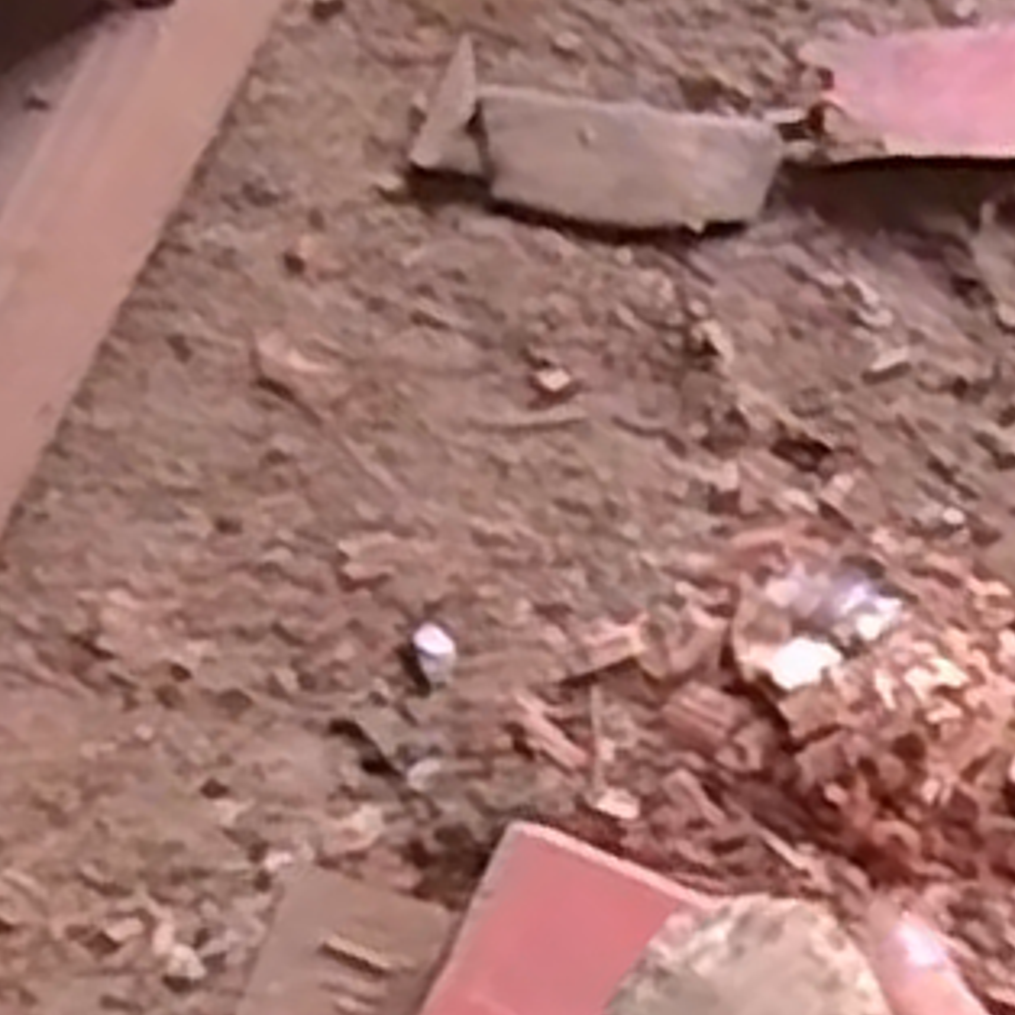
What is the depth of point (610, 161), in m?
0.72
